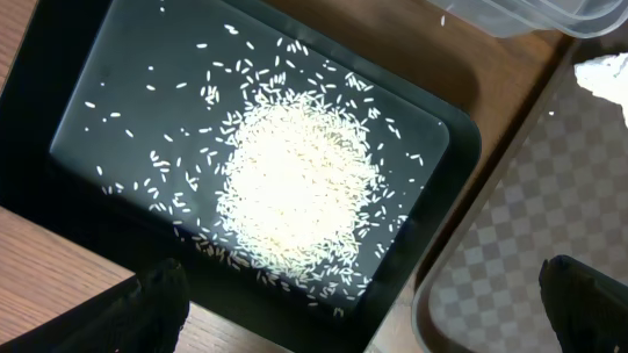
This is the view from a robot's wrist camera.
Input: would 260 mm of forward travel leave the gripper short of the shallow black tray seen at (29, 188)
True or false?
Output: false
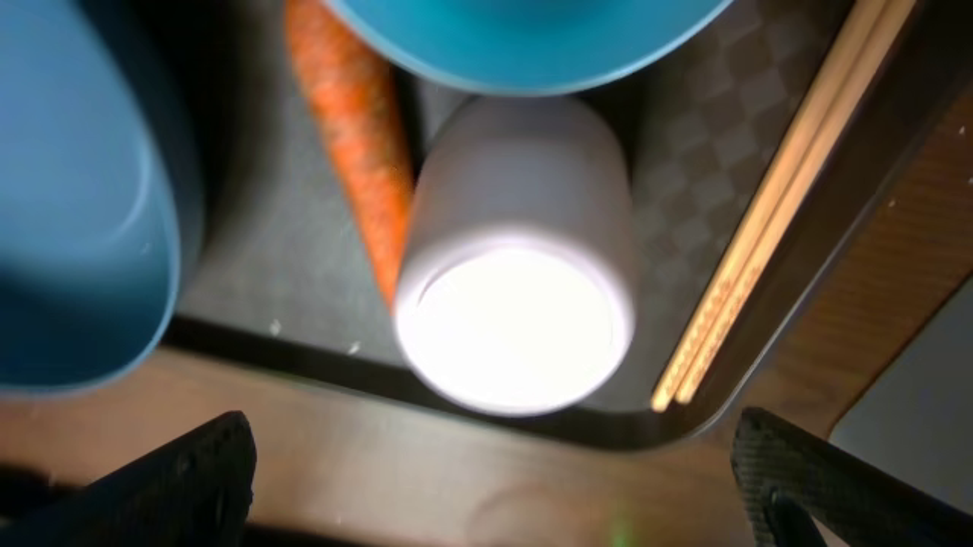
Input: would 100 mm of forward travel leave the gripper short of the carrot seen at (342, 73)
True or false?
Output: false
